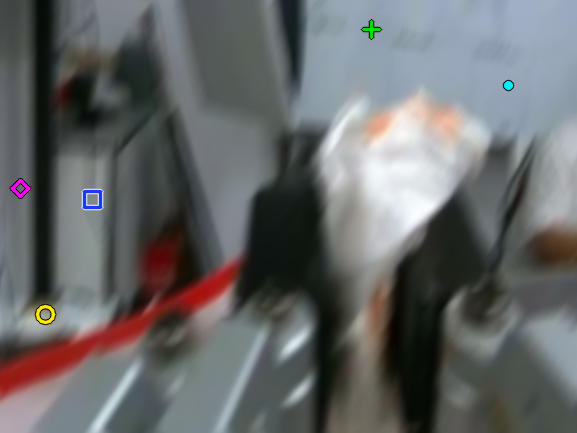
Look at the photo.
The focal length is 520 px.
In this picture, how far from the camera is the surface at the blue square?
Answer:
1.74m
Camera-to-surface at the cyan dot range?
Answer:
2.92m
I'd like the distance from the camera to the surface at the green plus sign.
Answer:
2.77m
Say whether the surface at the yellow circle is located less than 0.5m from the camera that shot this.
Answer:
No
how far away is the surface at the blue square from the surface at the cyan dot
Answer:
2.31m
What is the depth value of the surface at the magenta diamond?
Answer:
1.22m
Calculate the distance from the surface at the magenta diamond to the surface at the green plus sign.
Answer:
2.01m
